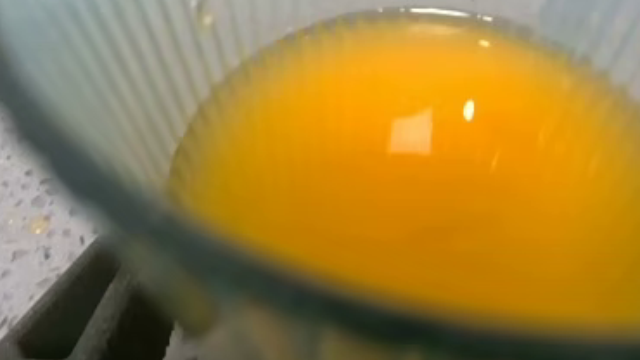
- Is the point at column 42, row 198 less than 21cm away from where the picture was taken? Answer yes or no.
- yes
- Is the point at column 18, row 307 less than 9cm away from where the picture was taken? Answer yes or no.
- no
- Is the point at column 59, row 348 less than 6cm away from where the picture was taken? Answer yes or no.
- no
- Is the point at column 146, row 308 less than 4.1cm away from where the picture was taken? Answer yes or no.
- no
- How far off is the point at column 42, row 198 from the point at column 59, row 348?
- ~4in
